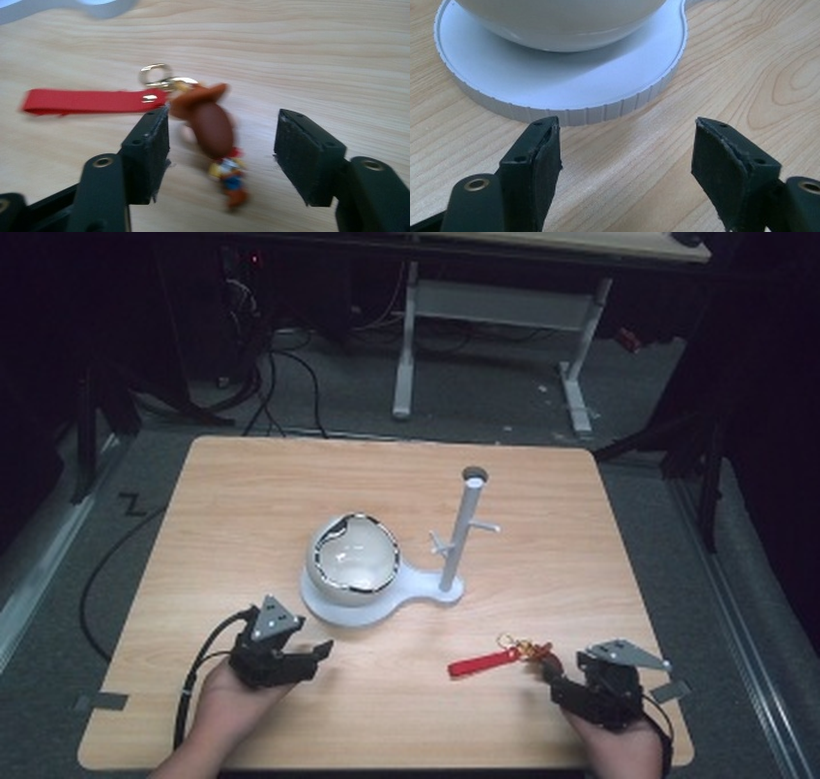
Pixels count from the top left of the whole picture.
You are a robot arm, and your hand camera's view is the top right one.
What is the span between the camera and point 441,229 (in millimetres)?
51

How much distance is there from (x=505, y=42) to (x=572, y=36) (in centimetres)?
5.8

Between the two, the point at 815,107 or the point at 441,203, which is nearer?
the point at 441,203

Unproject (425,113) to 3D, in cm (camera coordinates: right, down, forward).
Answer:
(-10.7, -0.1, 14.2)

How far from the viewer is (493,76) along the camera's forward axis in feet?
0.478

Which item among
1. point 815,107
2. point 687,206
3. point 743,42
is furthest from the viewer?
point 743,42

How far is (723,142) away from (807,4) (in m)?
0.239

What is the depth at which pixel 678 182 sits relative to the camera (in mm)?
136

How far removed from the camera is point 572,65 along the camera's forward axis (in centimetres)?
15.7

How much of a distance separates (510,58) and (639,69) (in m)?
0.078

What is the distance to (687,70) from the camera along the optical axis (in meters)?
0.181

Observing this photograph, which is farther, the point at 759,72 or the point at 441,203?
the point at 759,72

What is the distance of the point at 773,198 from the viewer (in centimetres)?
6.9

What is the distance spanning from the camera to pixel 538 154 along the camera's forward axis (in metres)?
0.074

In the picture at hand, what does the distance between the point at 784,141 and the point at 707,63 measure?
0.069 metres

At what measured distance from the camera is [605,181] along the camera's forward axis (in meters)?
0.132

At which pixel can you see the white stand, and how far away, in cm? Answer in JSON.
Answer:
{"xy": [545, 90], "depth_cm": 14.4}

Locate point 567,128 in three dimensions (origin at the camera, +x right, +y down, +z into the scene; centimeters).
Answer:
(-2.7, 0.7, 14.7)
